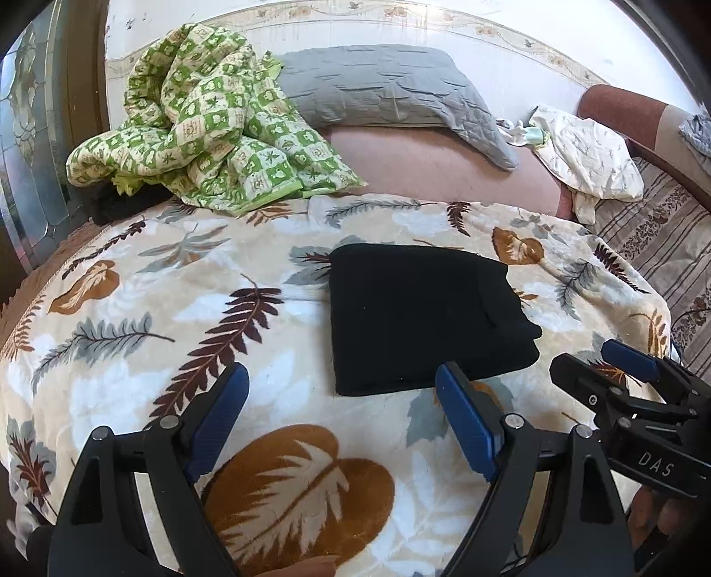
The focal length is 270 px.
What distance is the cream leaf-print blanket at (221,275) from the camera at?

30.9 cm.

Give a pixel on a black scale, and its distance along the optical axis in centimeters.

I'd need a view that shows the black scale, and this one doesn't.

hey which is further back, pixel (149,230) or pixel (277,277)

Pixel (149,230).

